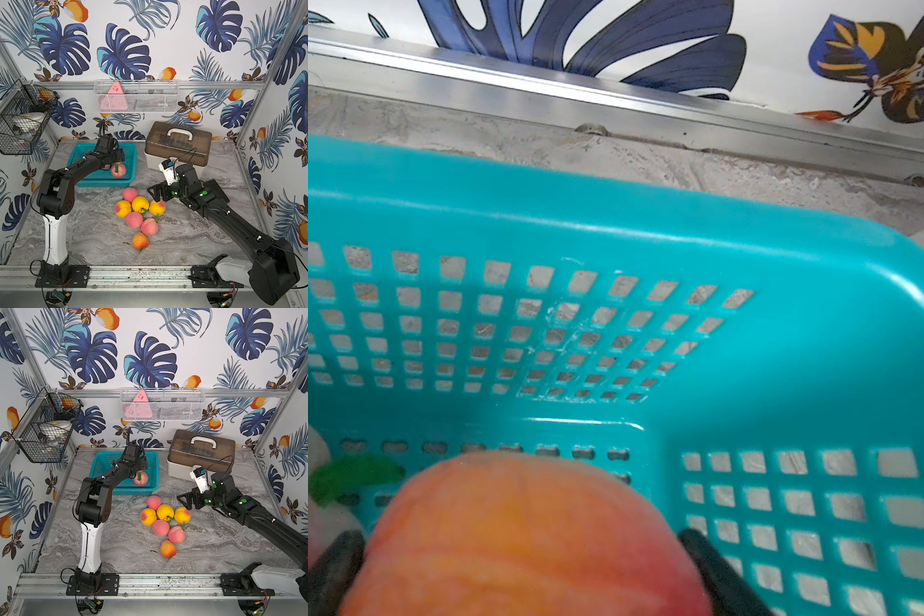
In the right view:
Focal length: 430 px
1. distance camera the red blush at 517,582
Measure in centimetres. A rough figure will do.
7 cm
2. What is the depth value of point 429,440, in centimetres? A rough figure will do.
15 cm
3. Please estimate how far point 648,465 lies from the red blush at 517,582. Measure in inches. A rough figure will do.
5 in
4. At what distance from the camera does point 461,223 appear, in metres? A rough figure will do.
0.08 m
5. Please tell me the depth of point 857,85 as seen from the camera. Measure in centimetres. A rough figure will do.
30 cm
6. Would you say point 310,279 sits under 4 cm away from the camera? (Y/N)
N
